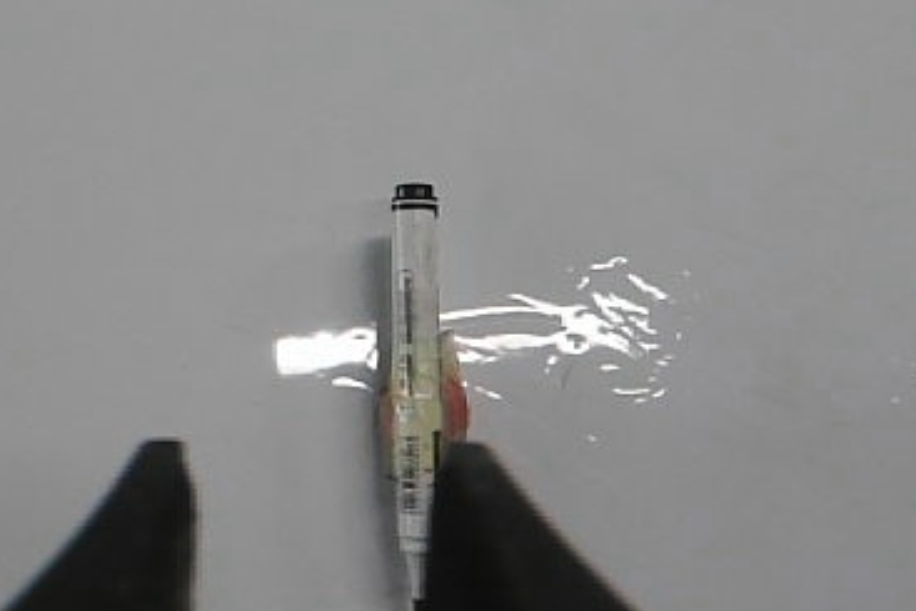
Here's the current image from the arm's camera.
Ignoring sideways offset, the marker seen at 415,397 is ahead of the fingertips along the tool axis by 24.7 cm.
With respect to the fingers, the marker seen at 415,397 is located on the right.
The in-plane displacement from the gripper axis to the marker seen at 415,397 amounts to 3.7 cm to the right and 13.2 cm down.
